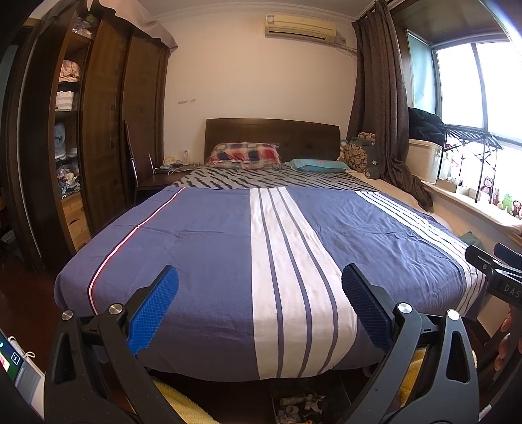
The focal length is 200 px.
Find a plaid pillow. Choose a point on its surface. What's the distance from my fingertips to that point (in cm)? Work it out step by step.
Where the fingertips would meet: at (260, 262), depth ≈ 13.1 cm
Plaid pillow: at (227, 155), depth ≈ 174.0 cm
Forward = object depth - fingertip depth = 174.0 - 13.1 = 160.9 cm
Right of the fingertips ≈ -30.3 cm
Down from the fingertips ≈ -52.5 cm
Distance = √(forward² + right² + down²) = √(160.9² + (-30.3)² + (-52.5)²) = 171.9 cm
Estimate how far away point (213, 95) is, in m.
1.92
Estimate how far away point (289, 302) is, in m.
0.35
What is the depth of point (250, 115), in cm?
201.0
